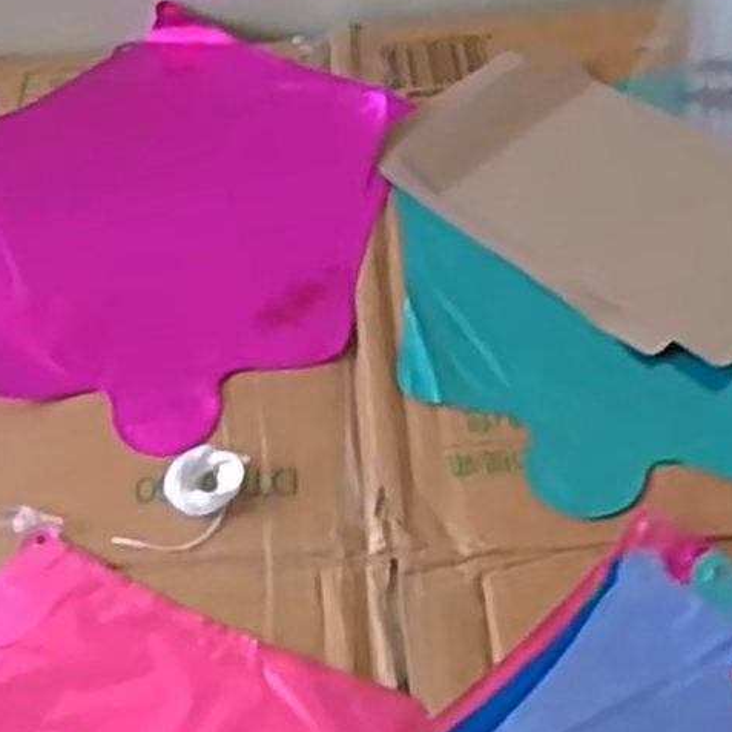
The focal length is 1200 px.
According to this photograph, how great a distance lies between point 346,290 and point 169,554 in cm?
14.7

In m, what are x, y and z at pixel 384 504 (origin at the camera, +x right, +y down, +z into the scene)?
(0.007, 0.053, 0.462)

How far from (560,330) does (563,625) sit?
0.136 meters

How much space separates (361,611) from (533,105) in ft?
0.941

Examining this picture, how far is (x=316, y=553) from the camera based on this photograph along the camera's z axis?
45.0cm

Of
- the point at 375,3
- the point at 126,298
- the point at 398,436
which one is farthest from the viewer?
the point at 375,3

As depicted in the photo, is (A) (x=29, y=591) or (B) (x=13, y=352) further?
(B) (x=13, y=352)

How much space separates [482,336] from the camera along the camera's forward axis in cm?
50.8

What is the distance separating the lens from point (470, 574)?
44.1 centimetres

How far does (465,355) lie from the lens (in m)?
0.503

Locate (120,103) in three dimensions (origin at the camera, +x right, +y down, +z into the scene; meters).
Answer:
(-0.132, -0.141, 0.633)

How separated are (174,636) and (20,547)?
0.245 ft

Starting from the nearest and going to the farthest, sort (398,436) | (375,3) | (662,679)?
(662,679) < (398,436) < (375,3)

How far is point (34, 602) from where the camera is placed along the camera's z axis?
0.439 meters

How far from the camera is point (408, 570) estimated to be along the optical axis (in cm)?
44.3

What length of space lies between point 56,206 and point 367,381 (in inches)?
7.70

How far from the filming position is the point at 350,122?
0.594 meters

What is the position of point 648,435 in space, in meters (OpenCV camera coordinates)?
(0.109, 0.027, 0.473)

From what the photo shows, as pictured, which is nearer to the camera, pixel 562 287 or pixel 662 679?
pixel 662 679

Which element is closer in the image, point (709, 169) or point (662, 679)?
point (662, 679)

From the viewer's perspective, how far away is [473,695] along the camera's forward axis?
16.24 inches

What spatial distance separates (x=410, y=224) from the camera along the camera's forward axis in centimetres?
55.2

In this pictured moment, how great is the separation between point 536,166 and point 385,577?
0.226m
